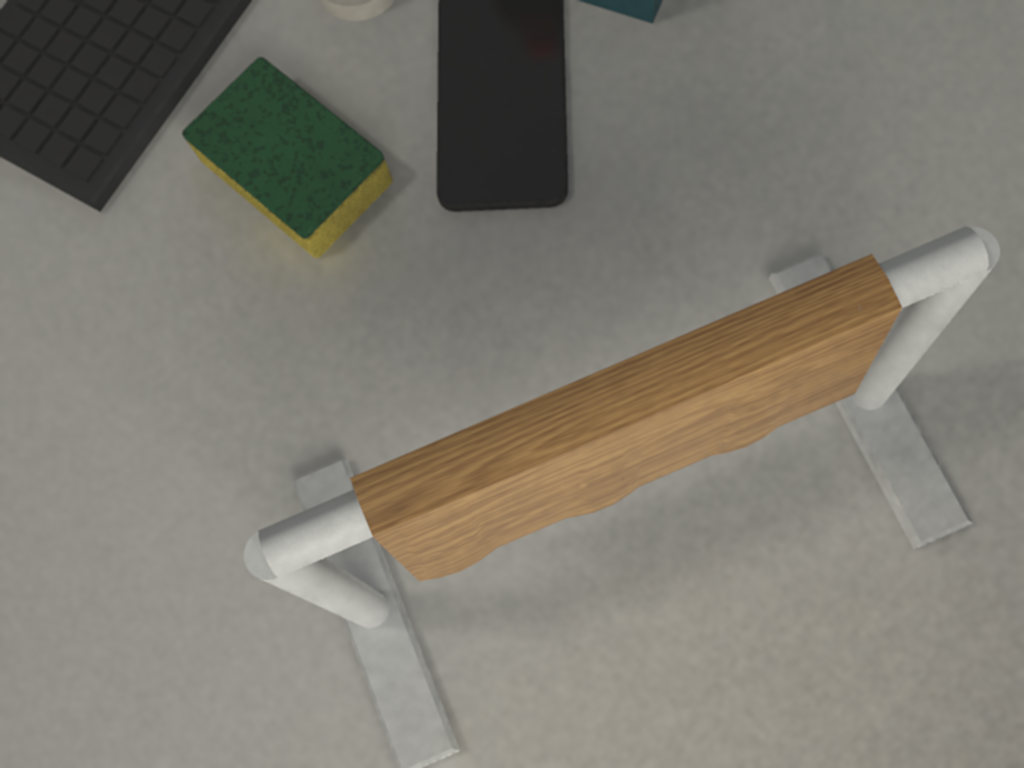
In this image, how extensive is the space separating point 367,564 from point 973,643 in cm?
30.2

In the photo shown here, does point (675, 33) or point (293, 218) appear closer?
point (293, 218)

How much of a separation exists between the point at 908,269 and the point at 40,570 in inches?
18.24

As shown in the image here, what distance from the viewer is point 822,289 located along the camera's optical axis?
418 mm

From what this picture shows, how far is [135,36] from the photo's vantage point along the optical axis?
696 mm

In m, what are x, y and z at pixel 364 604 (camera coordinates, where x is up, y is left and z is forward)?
(-0.101, 0.067, 0.536)

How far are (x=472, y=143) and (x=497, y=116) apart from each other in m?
0.022

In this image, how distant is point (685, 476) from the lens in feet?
2.001

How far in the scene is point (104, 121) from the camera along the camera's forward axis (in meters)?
0.684

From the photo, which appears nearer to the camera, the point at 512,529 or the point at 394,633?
the point at 512,529

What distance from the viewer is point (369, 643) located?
1.924 feet

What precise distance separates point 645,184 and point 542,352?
0.374 ft

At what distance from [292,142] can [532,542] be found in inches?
10.05

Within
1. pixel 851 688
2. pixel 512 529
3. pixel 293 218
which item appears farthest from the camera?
pixel 293 218

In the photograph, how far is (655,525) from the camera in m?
0.604

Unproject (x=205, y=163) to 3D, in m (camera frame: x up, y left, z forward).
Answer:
(0.127, 0.176, 0.677)

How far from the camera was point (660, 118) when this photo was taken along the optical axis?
0.671 m

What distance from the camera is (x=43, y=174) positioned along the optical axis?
67.8cm

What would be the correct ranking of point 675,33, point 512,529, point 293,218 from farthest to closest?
1. point 675,33
2. point 293,218
3. point 512,529

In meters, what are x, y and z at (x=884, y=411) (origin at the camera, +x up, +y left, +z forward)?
(-0.014, -0.190, 0.599)

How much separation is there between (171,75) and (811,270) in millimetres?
384

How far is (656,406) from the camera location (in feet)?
1.347
